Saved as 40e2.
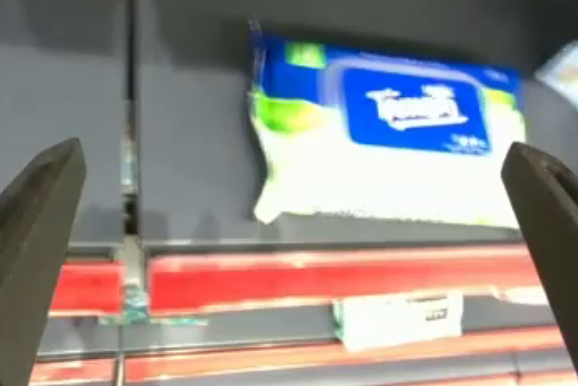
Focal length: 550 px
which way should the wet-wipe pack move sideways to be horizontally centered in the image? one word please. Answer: left
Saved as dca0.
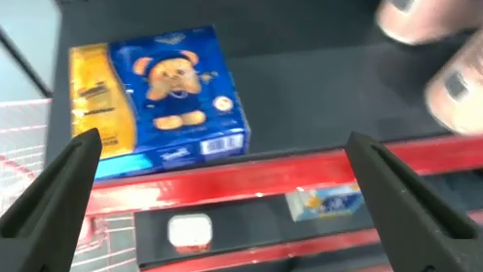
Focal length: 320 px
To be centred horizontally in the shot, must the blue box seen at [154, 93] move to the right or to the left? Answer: right
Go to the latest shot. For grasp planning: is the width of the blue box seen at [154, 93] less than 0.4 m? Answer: Yes.
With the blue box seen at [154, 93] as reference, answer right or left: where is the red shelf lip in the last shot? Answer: right
